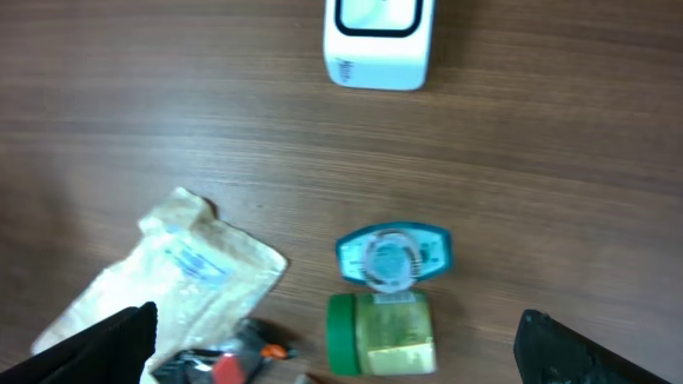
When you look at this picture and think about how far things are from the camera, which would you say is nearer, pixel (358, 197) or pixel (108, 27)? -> pixel (358, 197)
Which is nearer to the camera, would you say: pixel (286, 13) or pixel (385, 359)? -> pixel (385, 359)
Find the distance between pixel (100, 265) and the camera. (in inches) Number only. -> 16.2
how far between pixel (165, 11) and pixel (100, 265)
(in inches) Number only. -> 11.8
